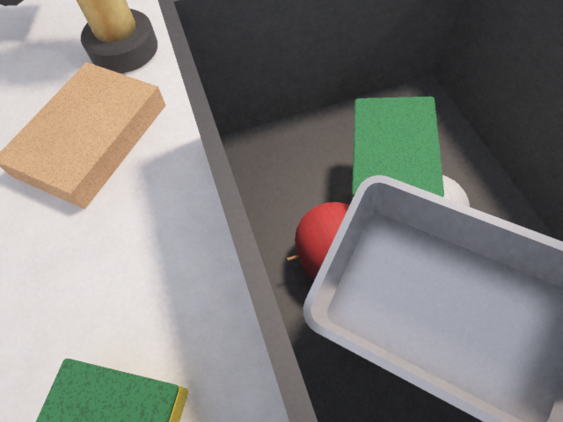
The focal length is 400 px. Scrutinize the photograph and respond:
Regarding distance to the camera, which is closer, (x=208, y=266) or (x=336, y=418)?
(x=336, y=418)

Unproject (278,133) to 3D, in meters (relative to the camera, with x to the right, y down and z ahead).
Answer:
(-0.004, -0.089, 0.454)

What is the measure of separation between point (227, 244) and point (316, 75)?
201mm

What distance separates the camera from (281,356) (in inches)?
7.11

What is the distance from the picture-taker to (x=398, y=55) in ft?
1.441

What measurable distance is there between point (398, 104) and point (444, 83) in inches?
6.19

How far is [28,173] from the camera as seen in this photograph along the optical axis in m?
0.404

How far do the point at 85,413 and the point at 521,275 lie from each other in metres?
0.329

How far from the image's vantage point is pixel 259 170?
43.1 cm

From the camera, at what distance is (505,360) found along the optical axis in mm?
269

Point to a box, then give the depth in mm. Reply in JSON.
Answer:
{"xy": [83, 134], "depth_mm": 426}

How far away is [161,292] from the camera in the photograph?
0.373m

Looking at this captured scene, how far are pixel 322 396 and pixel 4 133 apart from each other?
461mm

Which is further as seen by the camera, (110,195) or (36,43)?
(36,43)

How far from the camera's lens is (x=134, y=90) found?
1.488 ft

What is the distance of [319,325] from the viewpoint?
228mm

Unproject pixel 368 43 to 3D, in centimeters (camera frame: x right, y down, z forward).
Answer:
(8.9, -17.2, 40.9)

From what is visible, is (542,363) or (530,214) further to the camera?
(530,214)
